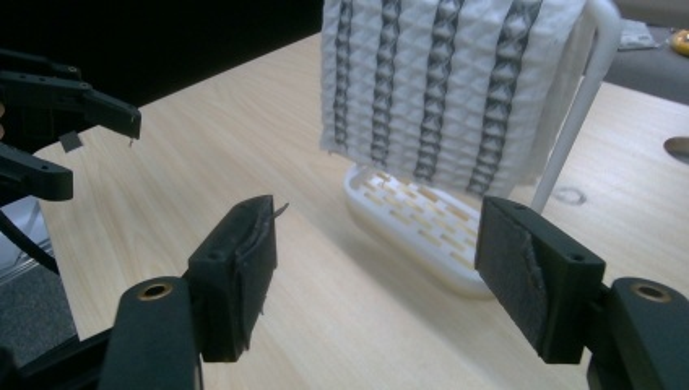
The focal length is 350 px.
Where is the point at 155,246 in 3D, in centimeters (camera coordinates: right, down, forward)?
(-17.0, 4.6, 31.7)

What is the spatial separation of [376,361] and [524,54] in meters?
0.195

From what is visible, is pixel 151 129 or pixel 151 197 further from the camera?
pixel 151 129

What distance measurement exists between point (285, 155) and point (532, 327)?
344 mm

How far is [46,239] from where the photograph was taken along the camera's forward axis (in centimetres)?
117.0

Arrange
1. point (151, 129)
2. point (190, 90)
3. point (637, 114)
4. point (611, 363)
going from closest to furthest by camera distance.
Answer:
point (611, 363) < point (637, 114) < point (151, 129) < point (190, 90)

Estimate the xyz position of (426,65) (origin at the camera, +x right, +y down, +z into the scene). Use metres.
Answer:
(0.043, -0.068, 0.185)

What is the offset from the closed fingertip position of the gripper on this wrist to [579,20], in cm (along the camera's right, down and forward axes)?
(8.2, -7.4, 2.3)

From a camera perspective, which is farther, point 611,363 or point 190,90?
point 190,90

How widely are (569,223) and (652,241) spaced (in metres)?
0.058

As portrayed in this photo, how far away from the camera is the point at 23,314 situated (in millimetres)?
1005

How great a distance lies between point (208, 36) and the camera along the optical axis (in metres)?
1.094

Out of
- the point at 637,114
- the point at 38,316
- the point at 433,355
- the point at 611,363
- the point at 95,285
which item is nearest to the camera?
the point at 611,363

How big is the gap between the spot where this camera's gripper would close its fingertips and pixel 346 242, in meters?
0.192

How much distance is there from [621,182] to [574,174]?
38 millimetres

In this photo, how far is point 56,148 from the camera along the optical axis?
0.444 metres

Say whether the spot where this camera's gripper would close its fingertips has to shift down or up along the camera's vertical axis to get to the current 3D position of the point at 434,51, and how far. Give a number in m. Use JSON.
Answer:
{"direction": "up", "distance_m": 0.079}

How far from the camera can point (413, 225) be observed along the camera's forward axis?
29.2 cm

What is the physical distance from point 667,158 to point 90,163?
61.5 cm

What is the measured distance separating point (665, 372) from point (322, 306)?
0.755ft

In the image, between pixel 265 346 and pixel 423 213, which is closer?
pixel 265 346

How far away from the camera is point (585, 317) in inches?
2.68

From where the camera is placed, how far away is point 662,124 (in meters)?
0.372

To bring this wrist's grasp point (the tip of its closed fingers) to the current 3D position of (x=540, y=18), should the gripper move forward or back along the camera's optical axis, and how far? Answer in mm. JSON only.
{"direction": "forward", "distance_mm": 26}

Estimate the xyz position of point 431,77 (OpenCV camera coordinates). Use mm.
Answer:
(46, -62, 186)

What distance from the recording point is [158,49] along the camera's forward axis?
99.2 cm

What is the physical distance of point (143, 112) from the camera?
0.487 metres
